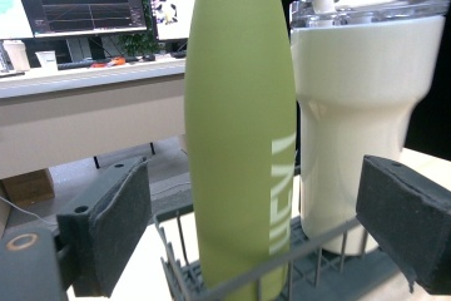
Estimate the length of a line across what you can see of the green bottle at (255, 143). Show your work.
Actual span ≈ 6.2 cm
Edges: (187, 143), (295, 143)
Span in the image = 295 - 187 = 108 px
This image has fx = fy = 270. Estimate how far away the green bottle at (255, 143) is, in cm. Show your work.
Distance from the camera = focal length * actual span / span in the image = 270 * 6.2 / 108 = 15.5 cm
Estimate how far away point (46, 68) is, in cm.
121.9
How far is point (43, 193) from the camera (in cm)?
162.4
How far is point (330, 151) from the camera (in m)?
0.206
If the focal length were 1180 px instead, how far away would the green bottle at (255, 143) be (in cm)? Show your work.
Distance from the camera = focal length * actual span / span in the image = 1180 * 6.2 / 108 = 67.7 cm
